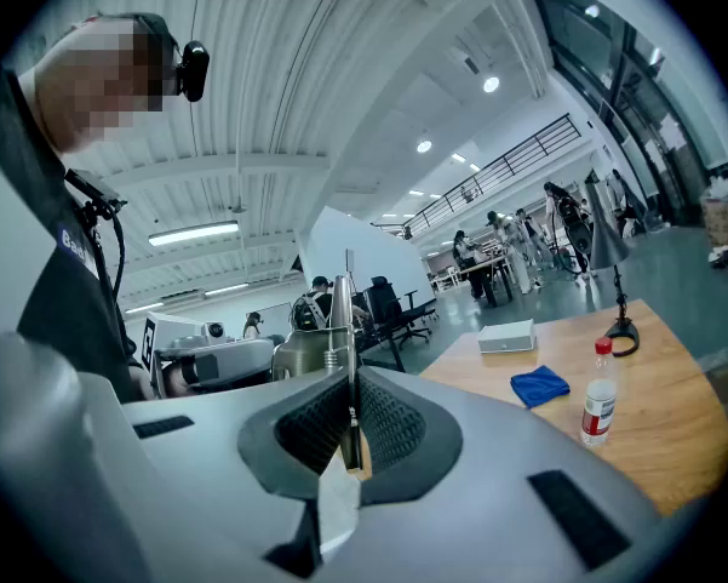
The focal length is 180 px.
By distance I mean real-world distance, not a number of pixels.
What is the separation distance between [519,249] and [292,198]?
12.497ft

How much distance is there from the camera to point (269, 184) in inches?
76.62

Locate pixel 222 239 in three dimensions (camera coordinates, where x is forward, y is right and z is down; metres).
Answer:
(2.687, -2.525, -0.905)

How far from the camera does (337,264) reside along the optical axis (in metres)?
3.463

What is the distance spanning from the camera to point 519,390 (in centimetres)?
42.4

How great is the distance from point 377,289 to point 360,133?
2245 millimetres

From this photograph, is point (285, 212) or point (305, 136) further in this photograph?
point (285, 212)

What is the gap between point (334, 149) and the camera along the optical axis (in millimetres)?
1648

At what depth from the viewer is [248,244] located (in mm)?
2961

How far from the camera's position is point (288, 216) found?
2.807 metres

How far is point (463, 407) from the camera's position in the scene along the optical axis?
0.195 feet

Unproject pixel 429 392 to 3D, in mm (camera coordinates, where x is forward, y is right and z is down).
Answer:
(73, 29, 45)

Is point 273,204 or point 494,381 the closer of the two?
point 494,381

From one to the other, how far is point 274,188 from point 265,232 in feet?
3.836

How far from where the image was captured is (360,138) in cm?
146.1

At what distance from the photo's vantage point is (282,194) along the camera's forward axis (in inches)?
87.96

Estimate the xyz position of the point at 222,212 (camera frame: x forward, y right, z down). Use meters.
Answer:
(2.029, -1.978, -1.080)

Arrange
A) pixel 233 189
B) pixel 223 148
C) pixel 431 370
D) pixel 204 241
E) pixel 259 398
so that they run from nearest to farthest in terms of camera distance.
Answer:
pixel 259 398 → pixel 431 370 → pixel 223 148 → pixel 233 189 → pixel 204 241

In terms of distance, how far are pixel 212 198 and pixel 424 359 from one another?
3.336m

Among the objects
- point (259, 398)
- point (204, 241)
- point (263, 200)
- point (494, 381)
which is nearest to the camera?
point (259, 398)

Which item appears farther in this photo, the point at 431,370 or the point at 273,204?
the point at 273,204

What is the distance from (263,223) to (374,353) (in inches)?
110.87

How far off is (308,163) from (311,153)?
0.471 ft
